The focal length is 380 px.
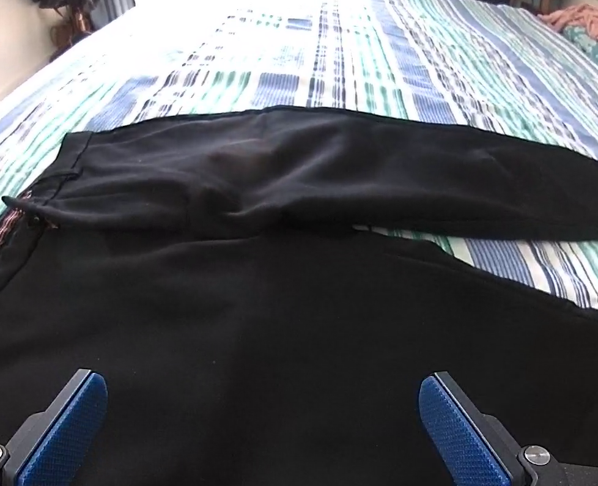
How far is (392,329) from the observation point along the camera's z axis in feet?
0.66

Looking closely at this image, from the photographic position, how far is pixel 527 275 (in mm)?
253

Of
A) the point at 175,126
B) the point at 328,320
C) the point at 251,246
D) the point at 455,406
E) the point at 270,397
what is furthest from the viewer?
the point at 175,126

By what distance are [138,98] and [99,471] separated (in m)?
0.45

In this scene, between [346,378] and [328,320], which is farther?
[328,320]

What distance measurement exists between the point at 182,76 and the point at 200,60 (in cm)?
7.1

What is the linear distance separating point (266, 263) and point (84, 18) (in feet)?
8.22

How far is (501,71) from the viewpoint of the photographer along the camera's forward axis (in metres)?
0.64

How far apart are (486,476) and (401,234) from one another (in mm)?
211

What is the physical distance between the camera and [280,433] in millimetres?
160

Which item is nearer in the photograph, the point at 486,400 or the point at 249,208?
the point at 486,400

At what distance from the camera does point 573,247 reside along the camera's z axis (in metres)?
0.29

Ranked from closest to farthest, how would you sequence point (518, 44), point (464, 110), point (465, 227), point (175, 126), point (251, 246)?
1. point (251, 246)
2. point (465, 227)
3. point (175, 126)
4. point (464, 110)
5. point (518, 44)

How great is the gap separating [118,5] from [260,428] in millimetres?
2789

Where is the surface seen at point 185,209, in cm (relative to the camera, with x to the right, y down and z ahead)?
(-7.5, -2.3, 24.4)

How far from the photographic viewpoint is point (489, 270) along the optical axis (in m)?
0.25

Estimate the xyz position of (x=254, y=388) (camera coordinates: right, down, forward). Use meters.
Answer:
(-0.021, 0.071, 0.174)

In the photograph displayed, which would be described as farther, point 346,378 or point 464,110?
point 464,110

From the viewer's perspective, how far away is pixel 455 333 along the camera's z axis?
203mm

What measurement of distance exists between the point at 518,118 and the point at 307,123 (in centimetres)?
35.5

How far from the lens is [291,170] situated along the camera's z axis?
0.950 ft

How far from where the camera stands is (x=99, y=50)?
625mm

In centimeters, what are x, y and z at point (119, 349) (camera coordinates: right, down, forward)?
(-9.6, 5.7, 18.2)
